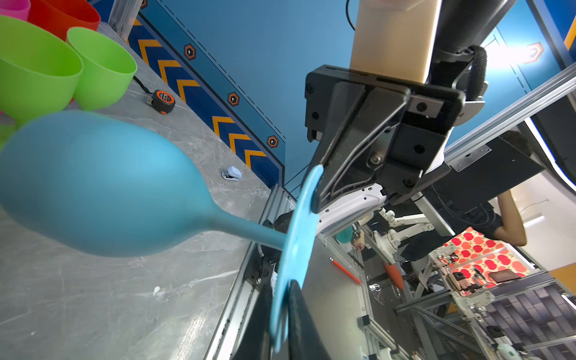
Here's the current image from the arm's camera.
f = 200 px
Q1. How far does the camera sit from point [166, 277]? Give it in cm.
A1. 34.9 cm

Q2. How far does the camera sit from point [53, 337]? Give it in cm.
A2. 23.2 cm

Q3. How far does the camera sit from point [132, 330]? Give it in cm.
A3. 28.3 cm

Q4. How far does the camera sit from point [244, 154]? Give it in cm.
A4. 79.1 cm

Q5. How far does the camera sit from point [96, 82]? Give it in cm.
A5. 29.7 cm

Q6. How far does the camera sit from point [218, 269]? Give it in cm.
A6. 42.7 cm

